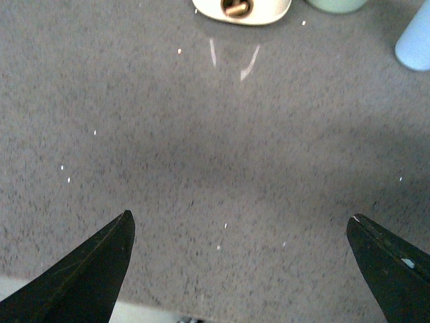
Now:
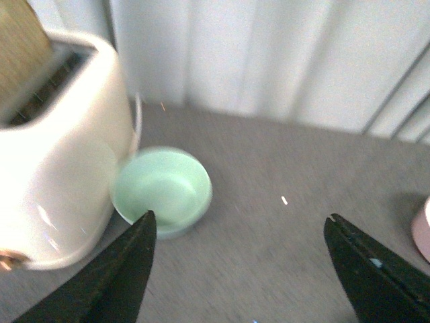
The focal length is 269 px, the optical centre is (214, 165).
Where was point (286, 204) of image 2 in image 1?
out of view
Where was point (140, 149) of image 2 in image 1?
out of view
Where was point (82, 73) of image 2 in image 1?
out of view
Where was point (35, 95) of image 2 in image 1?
out of view
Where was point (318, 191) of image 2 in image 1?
out of view
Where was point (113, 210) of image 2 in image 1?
out of view
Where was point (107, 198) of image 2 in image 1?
out of view
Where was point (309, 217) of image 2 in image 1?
out of view
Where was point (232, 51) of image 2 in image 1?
out of view
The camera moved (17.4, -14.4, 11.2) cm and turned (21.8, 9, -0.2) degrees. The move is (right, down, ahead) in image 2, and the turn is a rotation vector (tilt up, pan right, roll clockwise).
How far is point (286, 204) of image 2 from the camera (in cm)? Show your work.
Match in image 1: out of view, so can't triangulate
Depth: about 39.9 cm
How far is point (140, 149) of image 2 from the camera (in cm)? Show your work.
Match in image 1: out of view, so can't triangulate
Depth: about 42.4 cm
